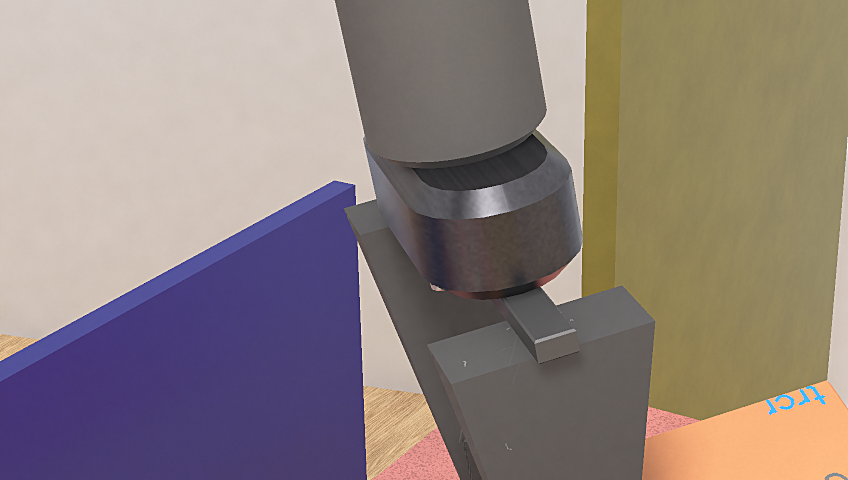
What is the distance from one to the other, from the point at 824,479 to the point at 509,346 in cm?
11.4

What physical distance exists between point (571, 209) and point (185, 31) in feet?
8.24

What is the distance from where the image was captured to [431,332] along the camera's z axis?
17.68 inches

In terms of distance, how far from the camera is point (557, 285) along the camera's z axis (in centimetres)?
277.0

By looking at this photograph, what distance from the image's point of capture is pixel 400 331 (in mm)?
446

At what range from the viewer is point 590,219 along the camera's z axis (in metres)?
1.49

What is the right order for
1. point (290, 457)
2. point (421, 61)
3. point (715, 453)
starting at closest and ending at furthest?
point (421, 61) → point (715, 453) → point (290, 457)

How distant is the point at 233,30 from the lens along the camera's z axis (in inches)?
109.69

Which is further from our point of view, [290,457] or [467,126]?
[290,457]

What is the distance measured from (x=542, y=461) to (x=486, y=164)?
0.226 feet

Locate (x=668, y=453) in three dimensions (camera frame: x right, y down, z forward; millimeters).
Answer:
(66, 57, 440)

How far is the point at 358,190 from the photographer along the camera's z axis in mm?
2825

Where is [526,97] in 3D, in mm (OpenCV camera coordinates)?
(23, -33, 374)

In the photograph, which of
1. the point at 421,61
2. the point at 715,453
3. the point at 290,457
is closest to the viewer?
the point at 421,61

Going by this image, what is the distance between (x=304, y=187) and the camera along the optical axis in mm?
2858

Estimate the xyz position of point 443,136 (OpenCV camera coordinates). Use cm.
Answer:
(0.4, -2.3, 36.9)

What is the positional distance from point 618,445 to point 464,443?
9.2 centimetres

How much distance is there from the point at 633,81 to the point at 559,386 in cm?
110.6

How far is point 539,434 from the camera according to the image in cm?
36.9

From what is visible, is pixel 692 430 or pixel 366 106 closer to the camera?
pixel 366 106

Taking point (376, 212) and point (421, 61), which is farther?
point (376, 212)

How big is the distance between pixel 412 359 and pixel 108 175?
102.30 inches

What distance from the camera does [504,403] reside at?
0.36 meters
